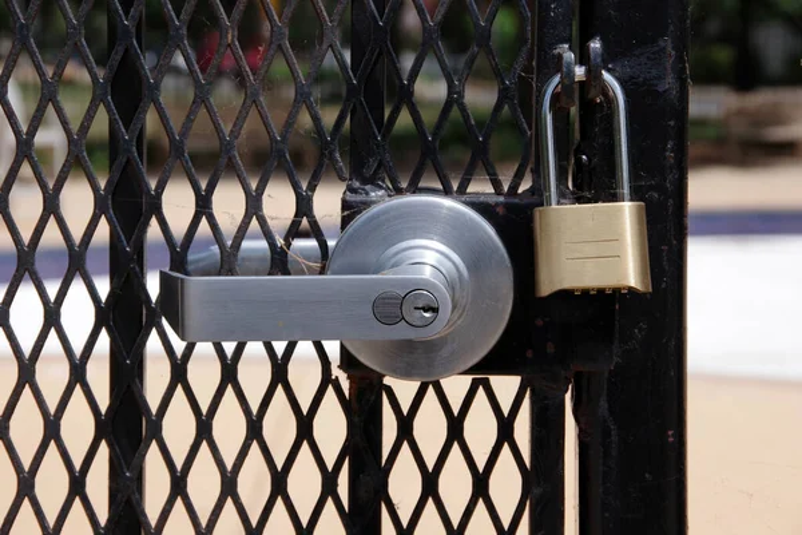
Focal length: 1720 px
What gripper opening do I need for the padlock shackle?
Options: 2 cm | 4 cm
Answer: 4 cm
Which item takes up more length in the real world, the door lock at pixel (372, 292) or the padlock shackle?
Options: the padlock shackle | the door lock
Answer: the door lock
